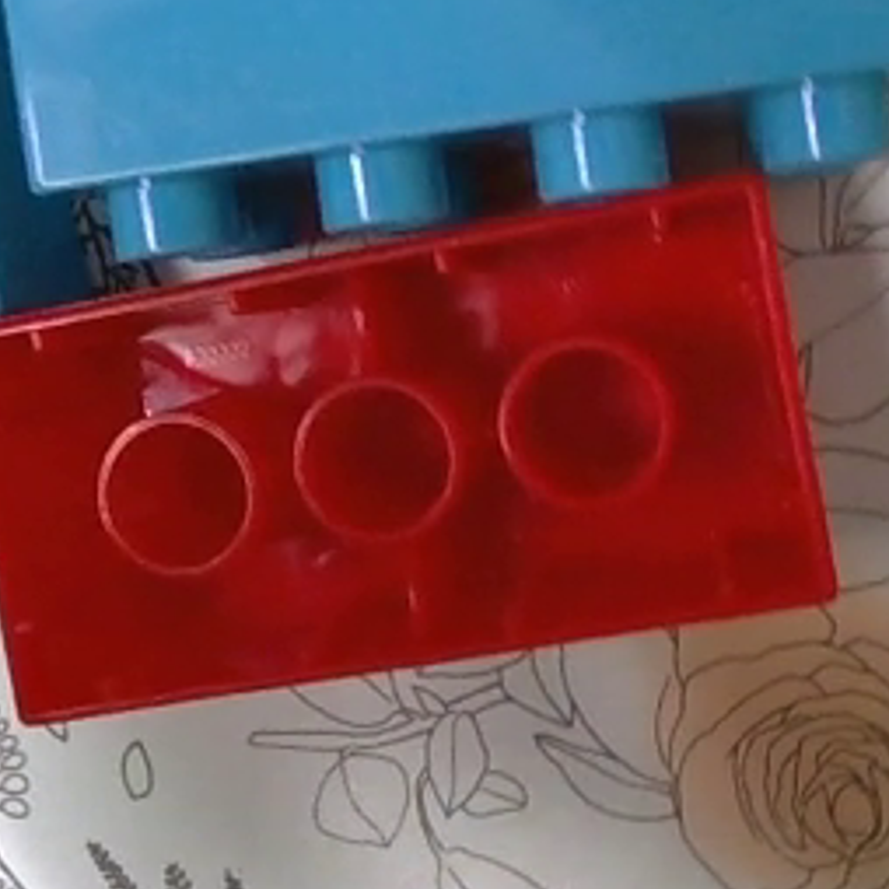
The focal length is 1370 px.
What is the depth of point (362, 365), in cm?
10.7
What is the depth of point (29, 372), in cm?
10.6
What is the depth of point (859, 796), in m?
0.12
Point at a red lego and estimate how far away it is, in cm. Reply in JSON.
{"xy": [516, 432], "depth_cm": 10.1}
